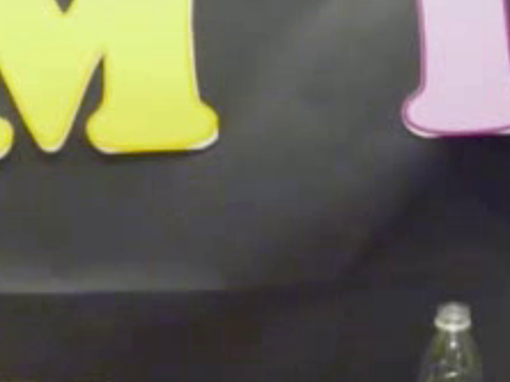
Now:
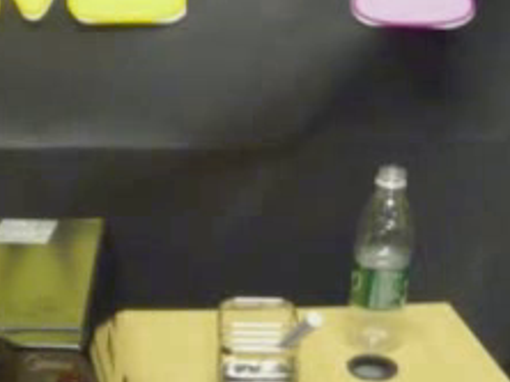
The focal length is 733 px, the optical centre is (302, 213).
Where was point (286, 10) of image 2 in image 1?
[329, 126]
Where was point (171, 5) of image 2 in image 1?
[201, 129]
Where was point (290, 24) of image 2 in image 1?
[336, 142]
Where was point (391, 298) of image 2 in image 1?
out of view
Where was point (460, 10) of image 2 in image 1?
out of view
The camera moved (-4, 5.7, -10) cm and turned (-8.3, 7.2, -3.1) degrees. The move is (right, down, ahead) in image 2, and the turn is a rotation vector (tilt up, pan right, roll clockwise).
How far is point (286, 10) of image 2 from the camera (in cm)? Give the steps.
In image 1: (329, 126)
Lens distortion: too large to triangulate
Depth ≈ 88.9 cm
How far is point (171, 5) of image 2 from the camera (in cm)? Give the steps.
In image 1: (201, 129)
Lens distortion: too large to triangulate
Depth ≈ 86.4 cm
